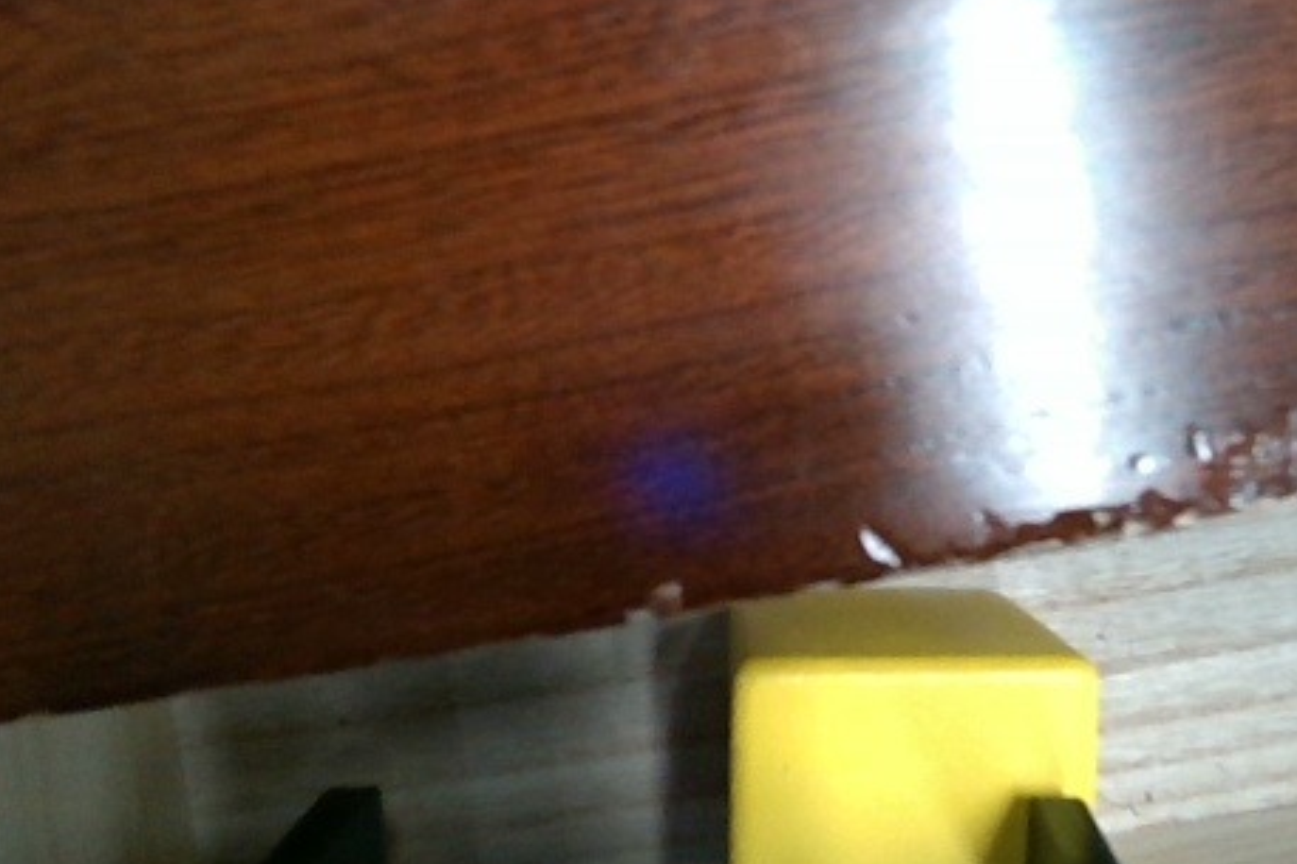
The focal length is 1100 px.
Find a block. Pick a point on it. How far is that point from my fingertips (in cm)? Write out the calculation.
Where the fingertips would meet: pixel (716, 822), depth ≈ 16.4 cm
Block: pixel (904, 718), depth ≈ 14.5 cm
Forward = object depth - fingertip depth = 14.5 - 16.4 = -1.9 cm
Right of the fingertips ≈ 2.6 cm
Down from the fingertips ≈ -2.1 cm
Distance = sqrt(forward^2 + right^2 + down^2) = sqrt((-1.9)^2 + 2.6^2 + (-2.1)^2) = 3.8 cm
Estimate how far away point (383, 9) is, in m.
0.104
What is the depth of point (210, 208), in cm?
10.3
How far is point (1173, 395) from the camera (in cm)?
10.9
